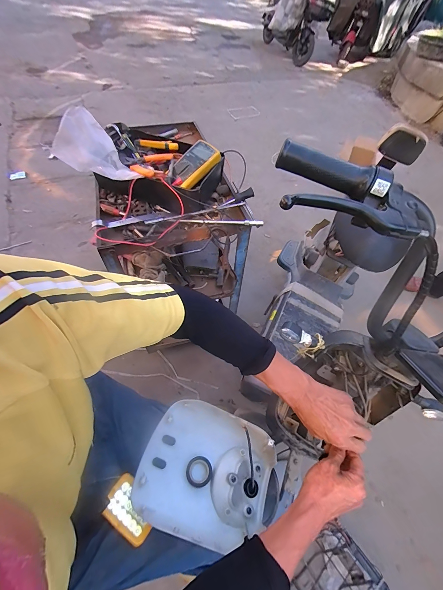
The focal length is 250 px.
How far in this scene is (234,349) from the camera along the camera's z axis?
43.8cm

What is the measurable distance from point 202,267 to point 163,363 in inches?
20.24

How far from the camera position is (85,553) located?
1.440 feet

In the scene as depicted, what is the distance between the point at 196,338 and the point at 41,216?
1.60 m

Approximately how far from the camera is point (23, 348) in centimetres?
21.5

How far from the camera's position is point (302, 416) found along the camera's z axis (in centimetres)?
42.8

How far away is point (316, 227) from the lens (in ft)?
4.64

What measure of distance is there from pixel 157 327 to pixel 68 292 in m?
0.12

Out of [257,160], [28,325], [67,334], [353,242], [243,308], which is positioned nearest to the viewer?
[28,325]

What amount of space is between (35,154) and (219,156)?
1.75 metres

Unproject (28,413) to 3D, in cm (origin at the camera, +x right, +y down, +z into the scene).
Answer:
(-16.6, 10.2, 21.8)

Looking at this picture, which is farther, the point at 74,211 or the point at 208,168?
the point at 74,211

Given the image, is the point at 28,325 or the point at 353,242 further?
the point at 353,242

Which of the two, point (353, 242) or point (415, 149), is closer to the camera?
point (353, 242)

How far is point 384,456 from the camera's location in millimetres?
1013

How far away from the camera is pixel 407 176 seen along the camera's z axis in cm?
201.8

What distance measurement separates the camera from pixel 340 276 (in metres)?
1.06

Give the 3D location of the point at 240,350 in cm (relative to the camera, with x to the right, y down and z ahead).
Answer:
(3.3, 9.5, 43.4)

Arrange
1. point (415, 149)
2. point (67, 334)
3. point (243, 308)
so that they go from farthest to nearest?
1. point (243, 308)
2. point (415, 149)
3. point (67, 334)

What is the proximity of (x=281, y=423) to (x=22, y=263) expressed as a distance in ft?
1.83

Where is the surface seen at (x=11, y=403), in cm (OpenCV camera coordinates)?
(-16.9, 8.7, 20.3)

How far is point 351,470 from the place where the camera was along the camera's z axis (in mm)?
413

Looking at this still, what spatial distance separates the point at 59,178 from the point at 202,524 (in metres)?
1.99
